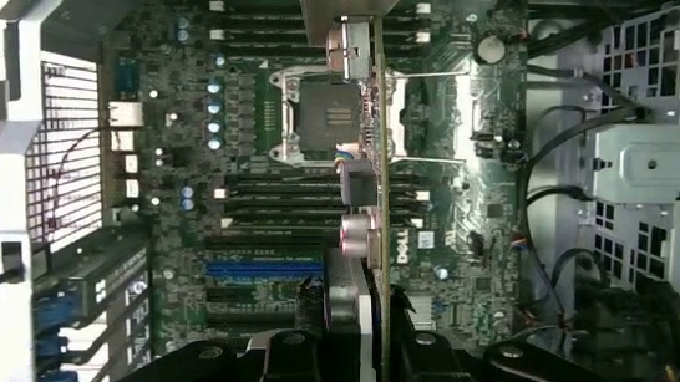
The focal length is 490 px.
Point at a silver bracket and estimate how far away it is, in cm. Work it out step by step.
Location: (645, 162)
Endpoints: (661, 125), (661, 203)
Apparent size = 203 - 125 = 78 px
Physical size ≈ 4.8 cm
Distance from the camera = focal length · physical size / apparent size = 490 · 4.8 / 78 = 30.2 cm
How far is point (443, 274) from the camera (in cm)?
37.2
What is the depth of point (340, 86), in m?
0.364
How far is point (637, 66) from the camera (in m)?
0.338
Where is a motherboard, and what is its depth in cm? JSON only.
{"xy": [249, 118], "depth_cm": 36.1}
